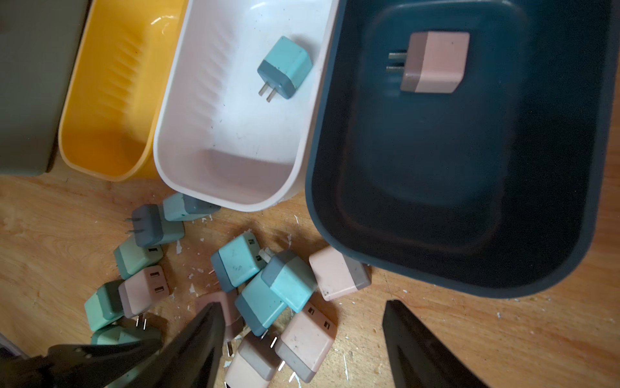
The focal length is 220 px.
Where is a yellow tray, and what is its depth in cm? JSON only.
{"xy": [130, 38], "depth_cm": 31.9}
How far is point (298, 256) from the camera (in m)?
0.224
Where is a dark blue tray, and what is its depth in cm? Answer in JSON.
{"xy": [453, 186], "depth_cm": 19.2}
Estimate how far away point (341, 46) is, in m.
0.179
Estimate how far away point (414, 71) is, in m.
0.187
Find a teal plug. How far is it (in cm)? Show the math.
Pixel: (285, 66)
Edges: (263, 59), (300, 85)
Size in pixels = √((300 - 263)² + (85 - 59)²) = 45 px
Real size ≈ 4.6 cm
Distance = focal length × real size / size in pixels = 220 × 4.6 / 45 = 22.5 cm
